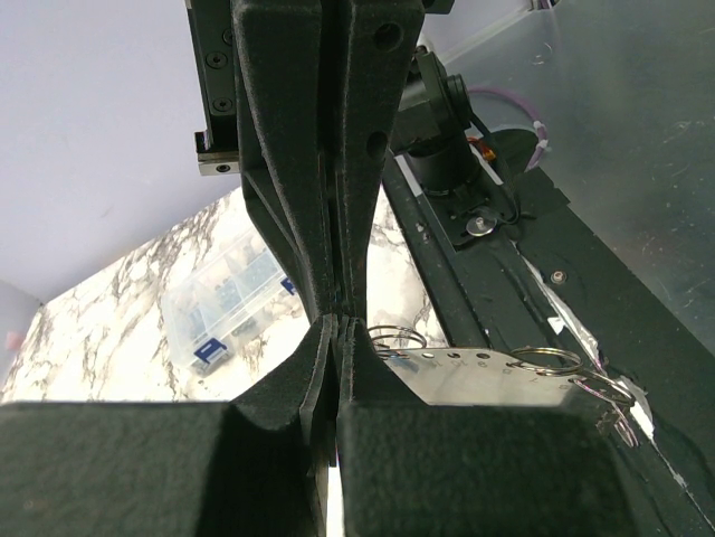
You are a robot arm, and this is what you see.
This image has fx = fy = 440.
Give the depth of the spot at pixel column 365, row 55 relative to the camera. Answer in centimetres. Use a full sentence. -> The distance from the camera to the spot at pixel column 365, row 55 is 11.1 cm.
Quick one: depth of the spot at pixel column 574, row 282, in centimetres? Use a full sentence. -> The spot at pixel column 574, row 282 appears at a camera distance of 35.6 cm.
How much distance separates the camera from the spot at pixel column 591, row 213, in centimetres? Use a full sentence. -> The estimated depth of the spot at pixel column 591, row 213 from the camera is 38.9 cm.
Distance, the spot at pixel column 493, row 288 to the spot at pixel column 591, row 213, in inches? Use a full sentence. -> Measured point to point, the spot at pixel column 493, row 288 and the spot at pixel column 591, row 213 are 4.4 in apart.
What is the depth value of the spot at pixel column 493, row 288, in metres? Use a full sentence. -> From the lens, the spot at pixel column 493, row 288 is about 0.393 m away.
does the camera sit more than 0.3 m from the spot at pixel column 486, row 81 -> yep
